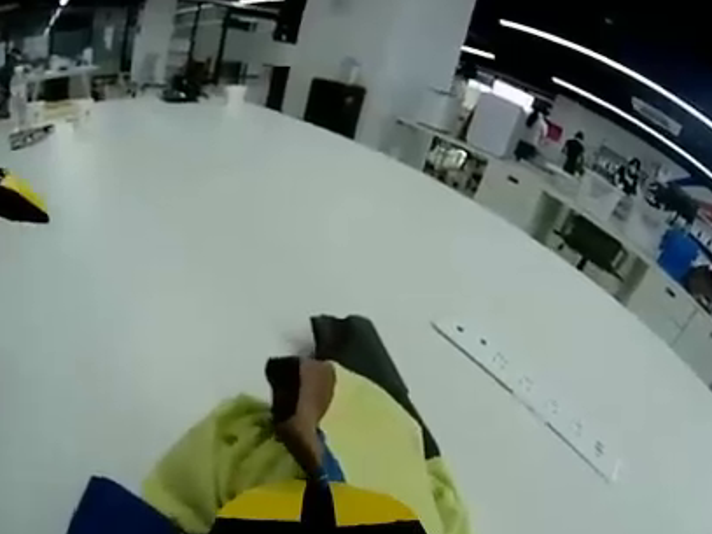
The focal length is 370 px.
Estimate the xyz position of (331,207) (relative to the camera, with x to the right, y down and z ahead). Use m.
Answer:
(-0.042, -0.106, 0.655)

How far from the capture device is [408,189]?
2.932 ft

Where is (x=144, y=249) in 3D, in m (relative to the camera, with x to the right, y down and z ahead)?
(-0.259, -0.029, 0.406)

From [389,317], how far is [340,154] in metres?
0.71

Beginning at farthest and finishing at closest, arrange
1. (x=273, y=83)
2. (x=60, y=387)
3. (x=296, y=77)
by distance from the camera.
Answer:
(x=273, y=83)
(x=296, y=77)
(x=60, y=387)

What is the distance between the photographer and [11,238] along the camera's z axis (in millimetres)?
347

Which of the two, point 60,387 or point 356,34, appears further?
point 356,34

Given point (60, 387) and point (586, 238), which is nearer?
point (60, 387)

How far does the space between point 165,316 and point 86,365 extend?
0.313 ft

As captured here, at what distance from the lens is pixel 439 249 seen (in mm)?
633

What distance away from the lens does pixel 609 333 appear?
1.917 feet

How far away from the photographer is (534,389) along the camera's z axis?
1.255 feet

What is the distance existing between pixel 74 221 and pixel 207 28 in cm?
660.4

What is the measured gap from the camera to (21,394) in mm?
192

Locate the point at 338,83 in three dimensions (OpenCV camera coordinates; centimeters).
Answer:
(-10.0, -138.3, 253.6)

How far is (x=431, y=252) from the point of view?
60.8 cm

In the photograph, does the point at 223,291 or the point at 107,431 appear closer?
the point at 107,431

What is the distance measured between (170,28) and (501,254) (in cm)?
662.8

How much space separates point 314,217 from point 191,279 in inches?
10.29

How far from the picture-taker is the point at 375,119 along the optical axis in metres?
2.77

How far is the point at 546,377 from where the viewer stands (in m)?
0.41

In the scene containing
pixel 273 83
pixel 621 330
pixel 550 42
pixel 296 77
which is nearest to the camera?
pixel 621 330

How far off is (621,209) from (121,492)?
2419 mm
